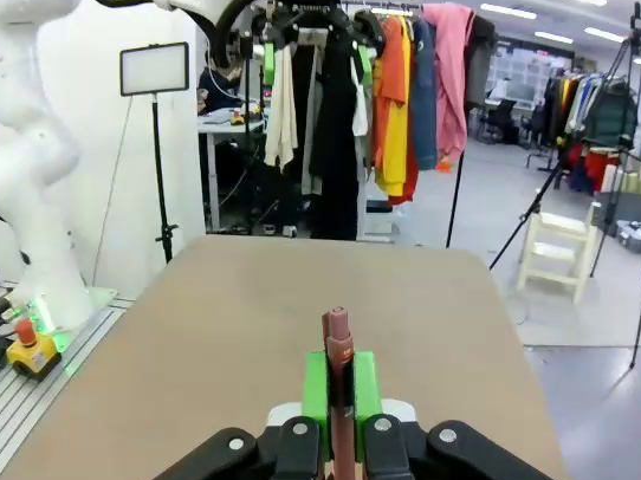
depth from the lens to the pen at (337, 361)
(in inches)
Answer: 5.3 in
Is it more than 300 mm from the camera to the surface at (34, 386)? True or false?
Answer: True
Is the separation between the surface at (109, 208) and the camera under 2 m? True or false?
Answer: True
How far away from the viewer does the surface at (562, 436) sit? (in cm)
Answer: 144.0 cm
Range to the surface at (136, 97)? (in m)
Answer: 1.623 m
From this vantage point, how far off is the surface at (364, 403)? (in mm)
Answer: 116 mm
